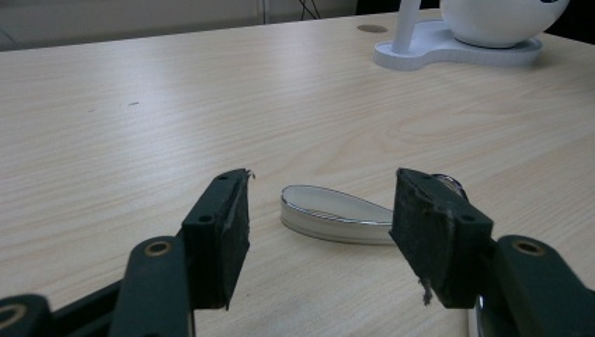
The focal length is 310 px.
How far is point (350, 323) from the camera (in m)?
0.122
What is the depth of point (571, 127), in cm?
25.4
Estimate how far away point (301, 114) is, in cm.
25.5
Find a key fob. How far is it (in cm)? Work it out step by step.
Location: (336, 214)
Edge pixels: (334, 240), (342, 193)
Size in the image = √((342 − 334)² + (240 − 193)²) = 48 px
Physical size ≈ 2.4 cm
Distance from the camera = focal length × physical size ÷ size in the image = 310 × 2.4 ÷ 48 = 15.5 cm
